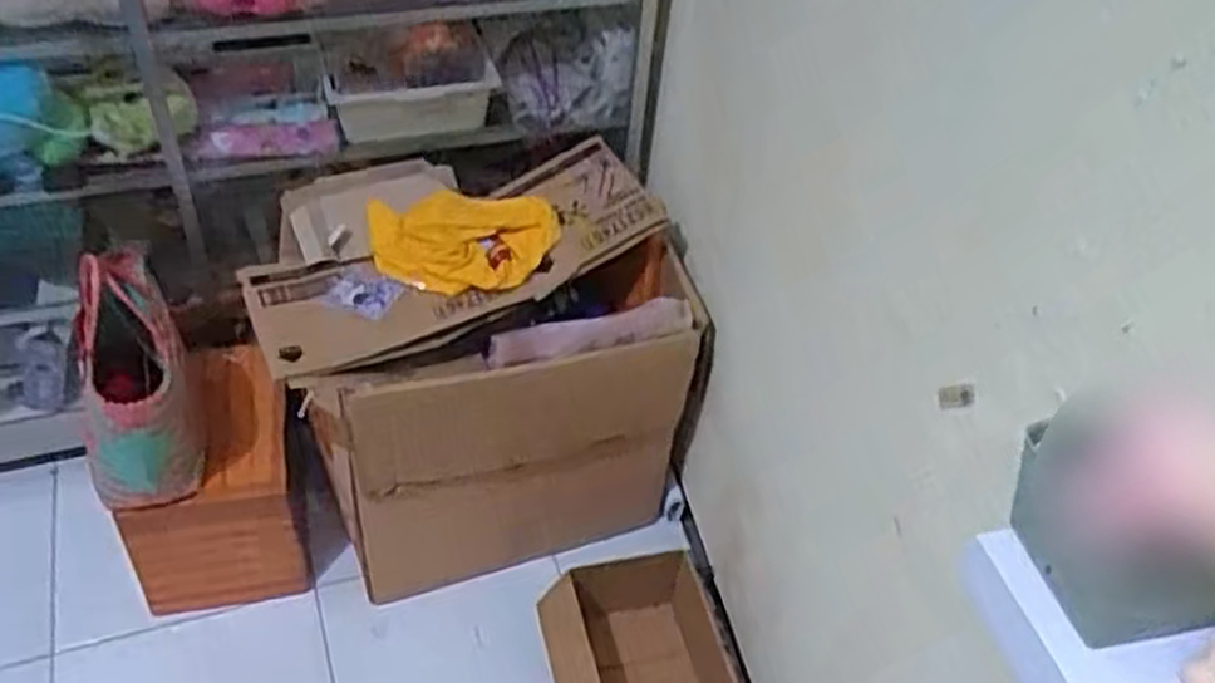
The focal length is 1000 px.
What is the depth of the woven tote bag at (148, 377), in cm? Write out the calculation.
Edges: (117, 248), (155, 505)
Real size: about 36.7 cm
Size in pixels = sqrt((155 - 117)^2 + (505 - 248)^2) = 260 px
Depth = focal length * real size / size in pixels = 1000 * 36.7 / 260 = 141.2 cm
